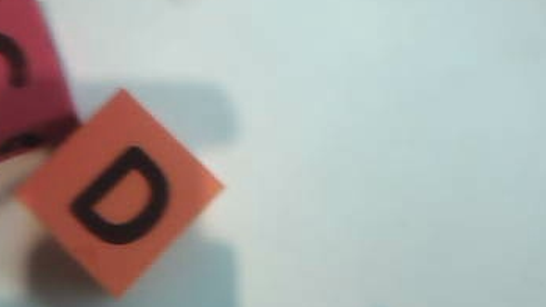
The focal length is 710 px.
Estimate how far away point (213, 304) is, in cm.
27.9
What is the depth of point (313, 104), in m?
0.297
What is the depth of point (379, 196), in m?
0.291
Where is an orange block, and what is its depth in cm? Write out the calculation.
Location: (119, 191)
Edge pixels: (64, 247), (174, 138)
Apparent span = sqrt((174 - 64)^2 + (247 - 138)^2) = 155 px
Real span ≈ 5.1 cm
Depth = focal length * real span / apparent span = 710 * 5.1 / 155 = 23.4 cm
